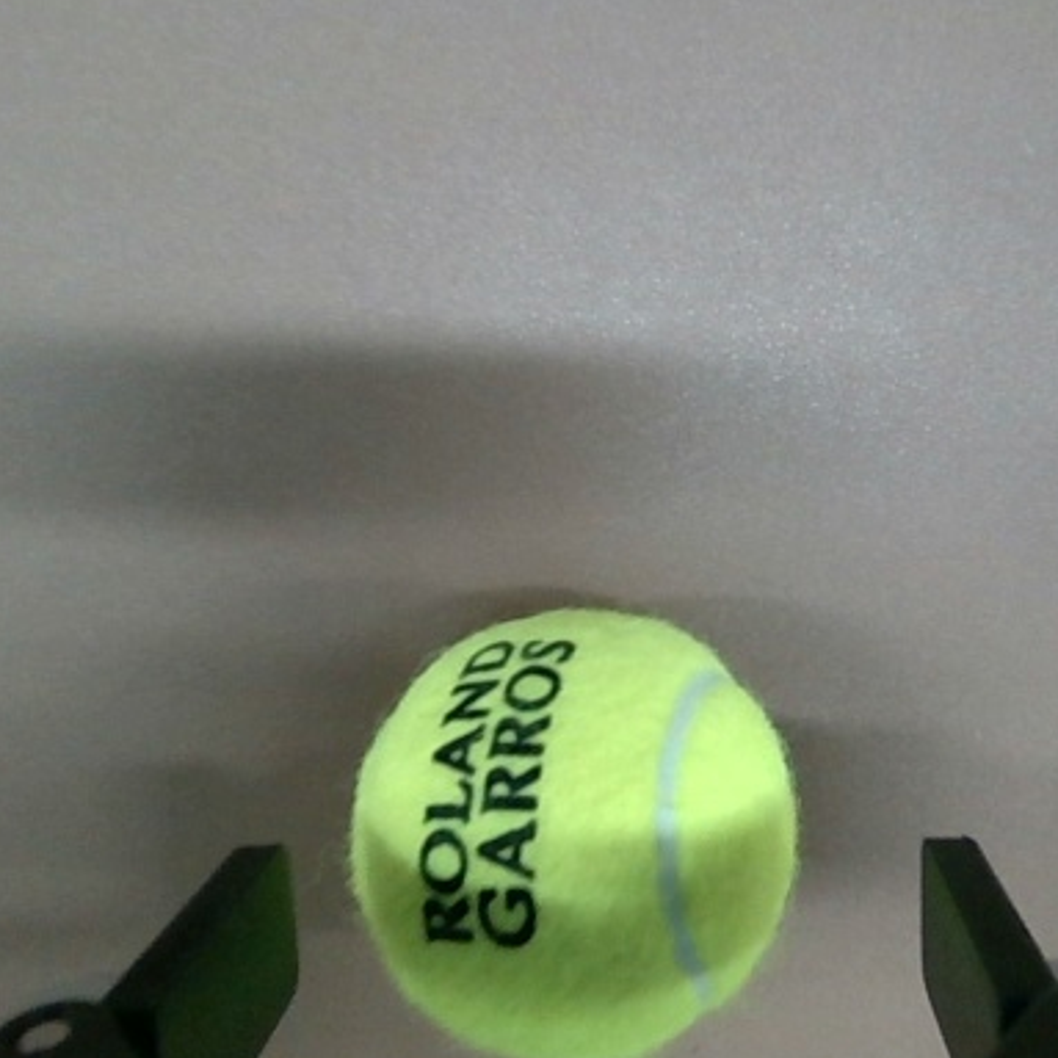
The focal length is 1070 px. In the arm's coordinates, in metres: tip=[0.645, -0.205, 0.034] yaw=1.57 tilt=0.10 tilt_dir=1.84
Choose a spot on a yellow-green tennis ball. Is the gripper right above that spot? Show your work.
Yellow-green tennis ball: at (573, 846)
Where the gripper would land: (610, 868)
Gap right in the image ≈ -0.005 m
Gap up in the image ≈ 0.015 m
Image right, in the arm's axes = (cos(yaw), sin(yaw)) = (cos(1.57), sin(1.57)) = (0.001, 1.000)
Image up, in the arm's axes = (-sin(yaw), cos(yaw)) = (-1.000, 0.001)
Move = gap right · image right + gap up · image up = -0.005 · (0.001, 1.000) + 0.015 · (-1.000, 0.001) = (-0.015, -0.005) m
Target = tip + move = (0.645, -0.205) + (-0.015, -0.005) = (0.630, -0.210) m
Distance to move = √((-0.015)² + (-0.005)²) = 0.016 m
Lined up (within 0.02 m)? 0.016 < 0.02, so yes
